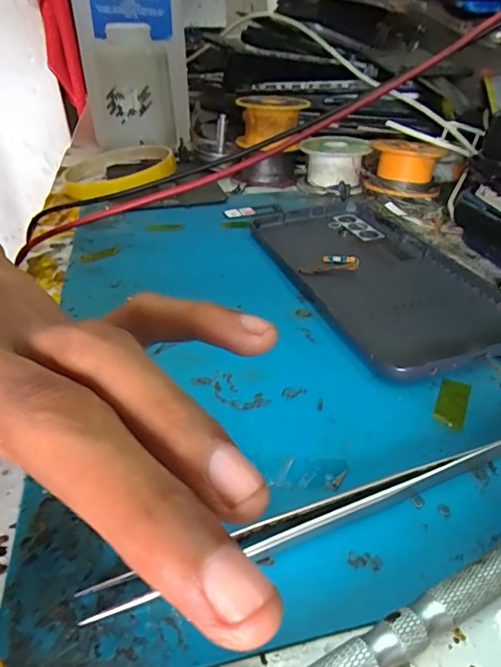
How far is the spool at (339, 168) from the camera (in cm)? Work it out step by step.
Opposite edges: (299, 148), (370, 148)
Physical size ≈ 5.2 cm
Apparent size = 370 − 299 = 71 px
Focal length ≈ 470 px
Distance = focal length × physical size ÷ apparent size = 470 × 5.2 ÷ 71 = 34.4 cm
